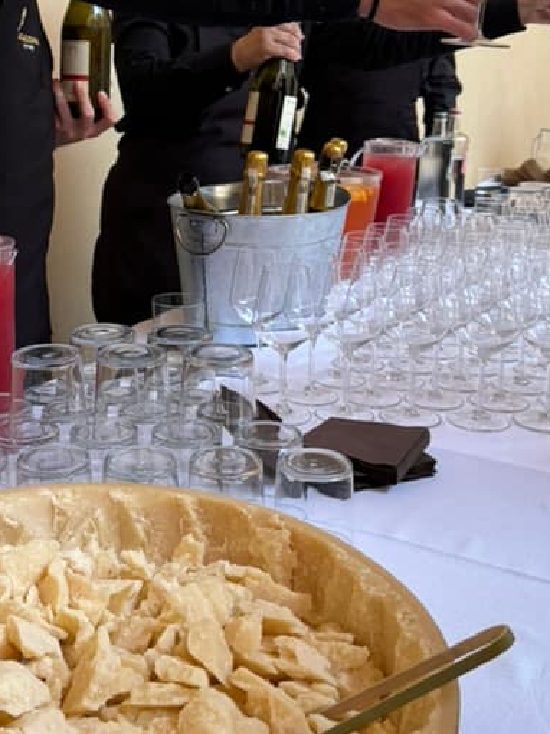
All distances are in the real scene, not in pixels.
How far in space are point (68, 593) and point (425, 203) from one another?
1.51 metres

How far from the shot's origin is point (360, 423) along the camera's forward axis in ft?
3.84

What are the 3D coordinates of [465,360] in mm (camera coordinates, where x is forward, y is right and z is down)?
(1460, 257, -11)

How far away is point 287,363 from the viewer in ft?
4.81

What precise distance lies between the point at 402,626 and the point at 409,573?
267 millimetres

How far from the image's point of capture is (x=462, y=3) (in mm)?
1473

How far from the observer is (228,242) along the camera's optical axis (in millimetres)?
1381

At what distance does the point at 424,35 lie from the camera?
2290mm

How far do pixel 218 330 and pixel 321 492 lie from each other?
1.63ft

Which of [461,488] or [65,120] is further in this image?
[65,120]

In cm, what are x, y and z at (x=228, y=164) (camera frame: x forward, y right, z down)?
(228, -10, -45)

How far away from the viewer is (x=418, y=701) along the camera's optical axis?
599 millimetres

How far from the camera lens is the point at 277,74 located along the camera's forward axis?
1.96 m

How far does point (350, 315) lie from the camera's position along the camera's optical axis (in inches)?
54.1

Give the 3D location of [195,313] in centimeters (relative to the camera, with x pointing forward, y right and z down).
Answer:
(147, -11, -8)

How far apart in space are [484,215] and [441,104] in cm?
155

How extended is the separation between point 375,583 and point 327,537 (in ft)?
0.22

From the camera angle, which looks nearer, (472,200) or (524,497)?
(524,497)

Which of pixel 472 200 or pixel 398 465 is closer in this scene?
pixel 398 465

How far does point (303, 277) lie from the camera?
1.33 m

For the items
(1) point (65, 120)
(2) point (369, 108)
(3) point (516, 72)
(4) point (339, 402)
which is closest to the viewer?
(4) point (339, 402)

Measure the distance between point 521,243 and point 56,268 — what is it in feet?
4.89

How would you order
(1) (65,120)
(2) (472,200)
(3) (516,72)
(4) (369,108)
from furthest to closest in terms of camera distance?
(3) (516,72) → (4) (369,108) → (2) (472,200) → (1) (65,120)
